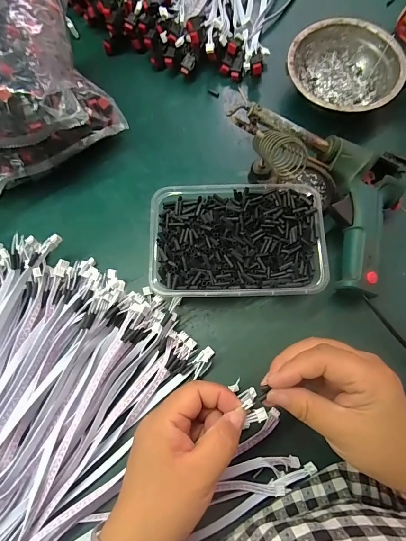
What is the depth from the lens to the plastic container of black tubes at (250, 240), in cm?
32.2
